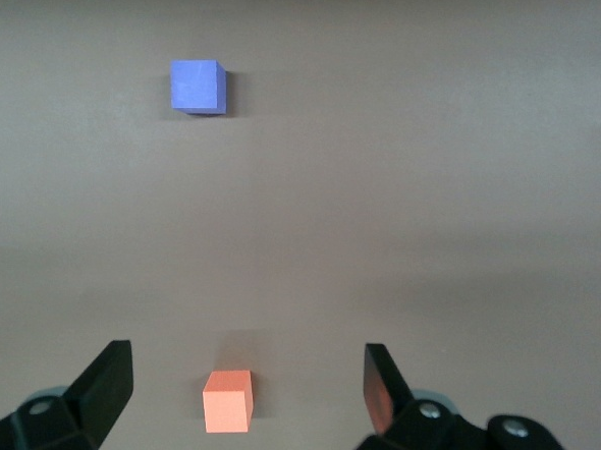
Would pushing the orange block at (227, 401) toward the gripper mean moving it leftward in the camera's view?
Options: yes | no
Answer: no
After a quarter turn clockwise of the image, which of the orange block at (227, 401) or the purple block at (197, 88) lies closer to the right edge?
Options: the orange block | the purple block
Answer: the purple block
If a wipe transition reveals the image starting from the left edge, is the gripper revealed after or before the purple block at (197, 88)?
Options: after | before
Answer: after
